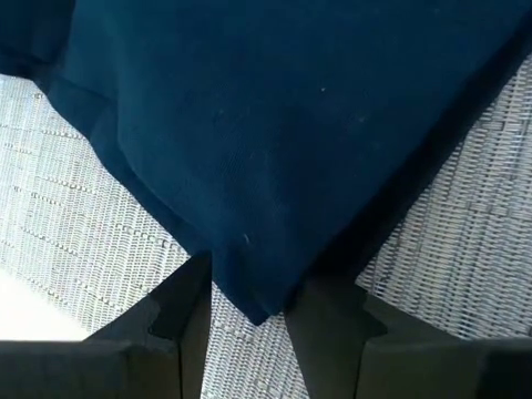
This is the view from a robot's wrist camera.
Relative to the gripper, how far over to the left or right is the grey fabric at pixel (468, 266)? Answer: My estimate is 5.1 centimetres right.
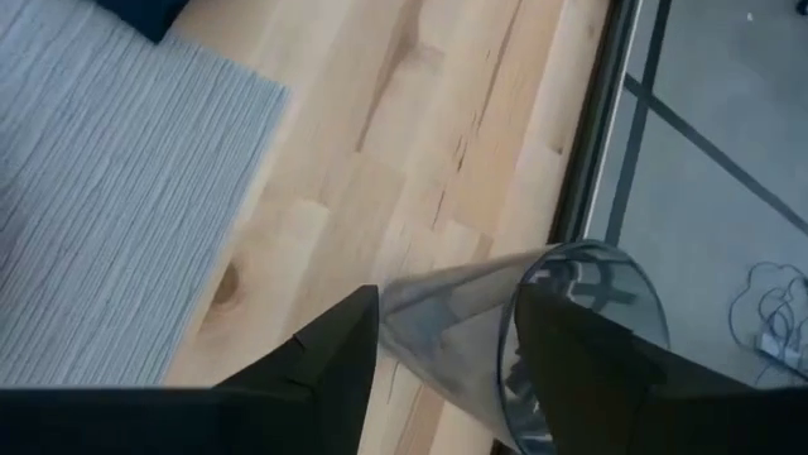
Relative to the gripper, how far over to the left or right is the grey woven fabric placemat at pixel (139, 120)? Answer: My estimate is 16.7 centimetres left.
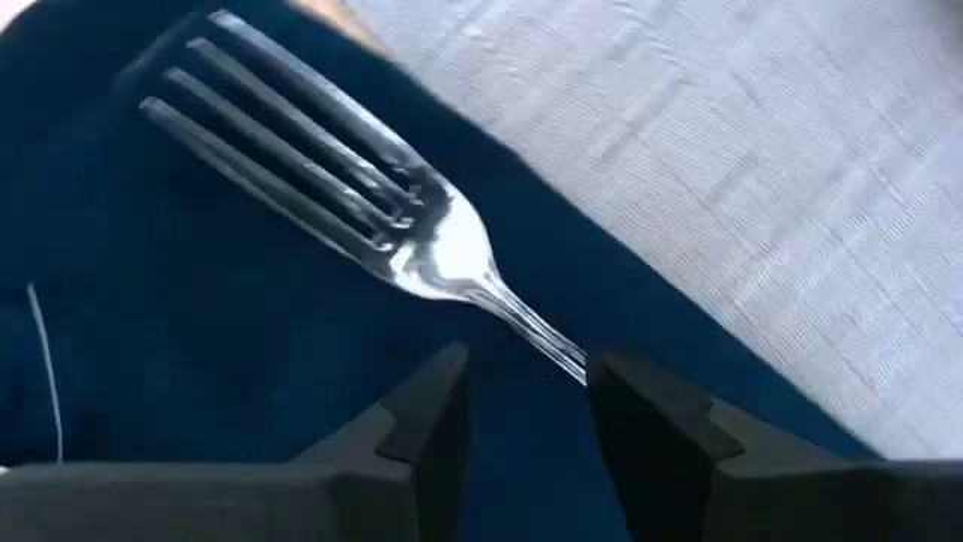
Relative to the gripper, how far over to the left or right is the napkin at pixel (232, 337)? Answer: My estimate is 7.0 centimetres left.
